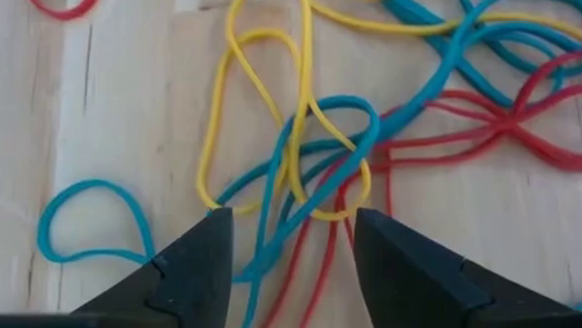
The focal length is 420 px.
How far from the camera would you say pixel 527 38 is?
0.129 metres

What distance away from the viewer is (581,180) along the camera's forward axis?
124 mm

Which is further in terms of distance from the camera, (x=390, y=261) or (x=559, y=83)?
(x=559, y=83)

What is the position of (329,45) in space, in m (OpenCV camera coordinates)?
(0.013, -0.039, 0.141)

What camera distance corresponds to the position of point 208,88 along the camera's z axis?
5.73 inches

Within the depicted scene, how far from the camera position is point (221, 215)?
0.100 meters

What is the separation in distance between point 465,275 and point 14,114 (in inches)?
6.48

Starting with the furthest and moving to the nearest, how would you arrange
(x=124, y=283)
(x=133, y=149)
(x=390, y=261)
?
(x=133, y=149) > (x=390, y=261) > (x=124, y=283)

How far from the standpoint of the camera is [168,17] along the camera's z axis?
15.3 cm

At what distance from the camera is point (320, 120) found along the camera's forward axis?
0.129m

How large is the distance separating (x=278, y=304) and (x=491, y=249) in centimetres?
6.4

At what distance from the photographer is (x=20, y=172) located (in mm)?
152

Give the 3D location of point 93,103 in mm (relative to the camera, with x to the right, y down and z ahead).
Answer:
(-74, -22, 152)

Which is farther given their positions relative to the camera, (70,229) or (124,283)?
(70,229)

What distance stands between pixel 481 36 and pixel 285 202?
7.7 cm

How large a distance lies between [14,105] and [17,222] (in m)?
0.046

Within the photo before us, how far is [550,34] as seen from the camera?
0.413 feet
